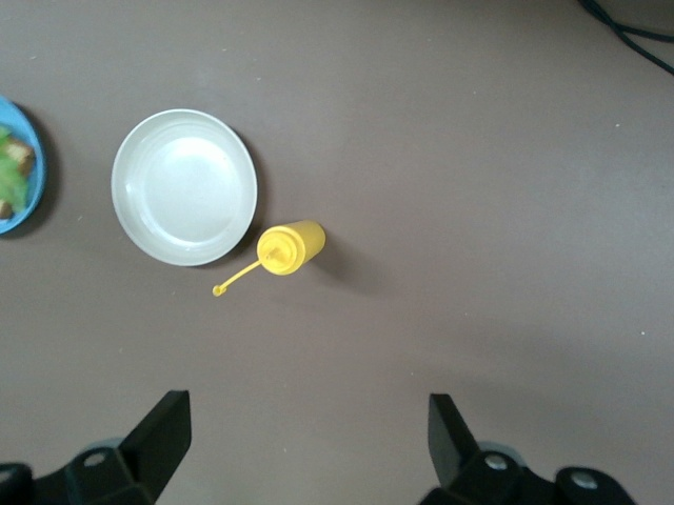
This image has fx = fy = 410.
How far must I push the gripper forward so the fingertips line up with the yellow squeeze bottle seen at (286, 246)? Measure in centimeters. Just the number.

22.4

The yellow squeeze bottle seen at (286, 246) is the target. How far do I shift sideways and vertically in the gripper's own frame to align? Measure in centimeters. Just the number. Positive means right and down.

[-3.6, -4.1]

